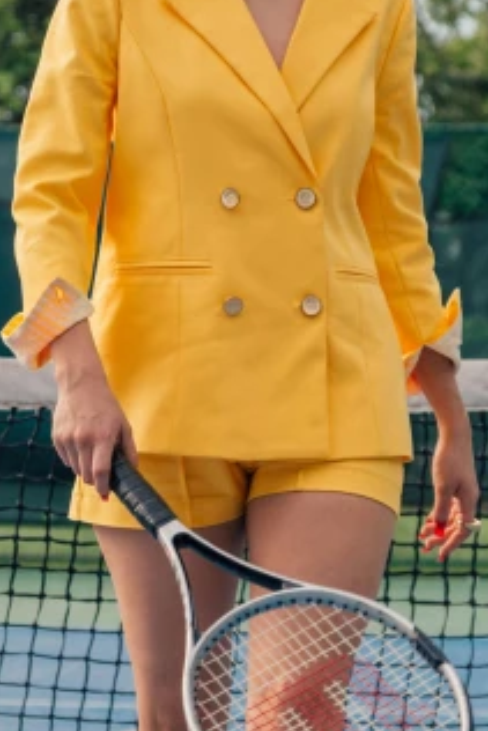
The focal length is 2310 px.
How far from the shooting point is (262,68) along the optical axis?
296cm

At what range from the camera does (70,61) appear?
9.73 ft

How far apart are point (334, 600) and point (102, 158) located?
0.67m

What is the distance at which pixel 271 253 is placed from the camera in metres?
2.95

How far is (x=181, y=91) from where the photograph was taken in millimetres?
2950

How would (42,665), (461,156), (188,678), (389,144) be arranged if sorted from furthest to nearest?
1. (461,156)
2. (42,665)
3. (389,144)
4. (188,678)

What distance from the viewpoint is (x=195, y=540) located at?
2.73 m

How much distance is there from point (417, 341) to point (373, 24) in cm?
45

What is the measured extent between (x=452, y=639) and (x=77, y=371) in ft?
21.0

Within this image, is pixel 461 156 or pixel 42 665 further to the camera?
pixel 461 156

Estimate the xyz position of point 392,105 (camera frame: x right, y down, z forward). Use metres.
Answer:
(0.20, -0.35, 3.15)

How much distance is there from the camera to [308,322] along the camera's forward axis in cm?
296

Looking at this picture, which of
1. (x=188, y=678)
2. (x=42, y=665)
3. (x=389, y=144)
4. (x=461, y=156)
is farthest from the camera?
(x=461, y=156)

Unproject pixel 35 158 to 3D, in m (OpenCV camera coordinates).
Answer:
(-0.26, -0.26, 2.96)

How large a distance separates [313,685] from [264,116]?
72 centimetres

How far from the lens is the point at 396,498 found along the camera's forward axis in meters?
3.06

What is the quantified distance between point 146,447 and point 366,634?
0.38 metres

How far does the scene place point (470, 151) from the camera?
11211mm

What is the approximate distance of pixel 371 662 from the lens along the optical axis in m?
2.96

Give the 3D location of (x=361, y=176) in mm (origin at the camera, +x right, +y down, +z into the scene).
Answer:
(162, -258, 3170)

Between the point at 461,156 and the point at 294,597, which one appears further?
the point at 461,156

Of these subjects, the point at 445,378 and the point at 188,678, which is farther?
the point at 445,378

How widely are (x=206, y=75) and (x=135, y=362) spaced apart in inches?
14.9
